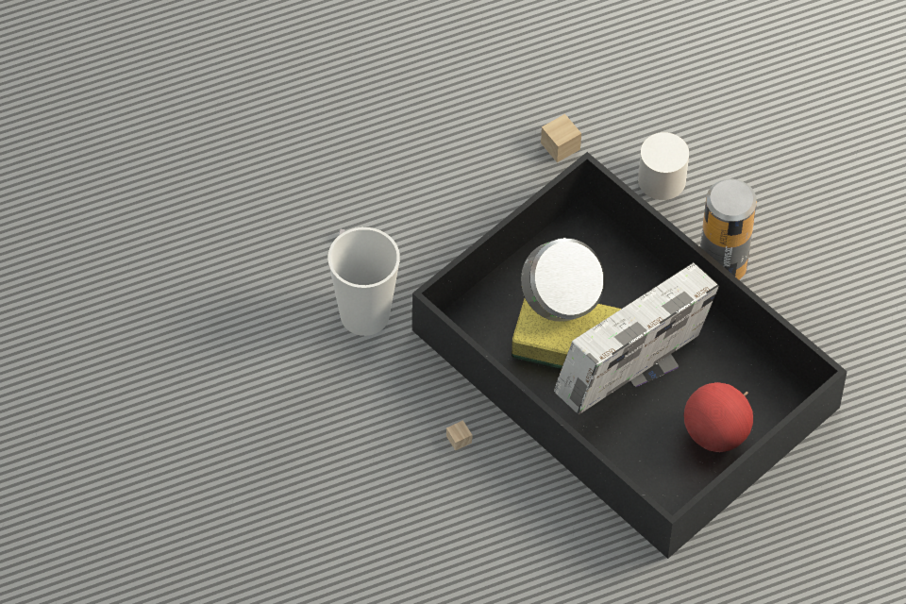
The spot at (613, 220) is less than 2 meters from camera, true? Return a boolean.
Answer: False
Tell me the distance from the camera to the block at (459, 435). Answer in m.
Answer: 3.85
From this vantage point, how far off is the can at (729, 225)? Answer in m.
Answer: 3.86
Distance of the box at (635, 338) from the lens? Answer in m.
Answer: 3.79
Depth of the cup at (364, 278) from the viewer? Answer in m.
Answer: 3.93
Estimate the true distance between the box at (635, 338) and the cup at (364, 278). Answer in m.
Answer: 0.32
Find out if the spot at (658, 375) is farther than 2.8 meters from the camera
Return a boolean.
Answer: True
